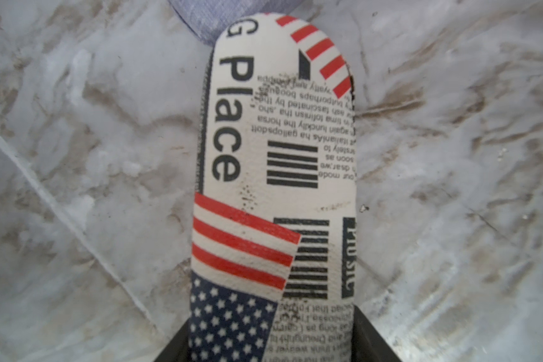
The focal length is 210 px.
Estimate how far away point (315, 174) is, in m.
0.07
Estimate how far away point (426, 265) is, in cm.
9.8
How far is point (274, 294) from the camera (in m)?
0.07
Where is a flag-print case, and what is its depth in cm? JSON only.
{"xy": [274, 198], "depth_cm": 7.1}
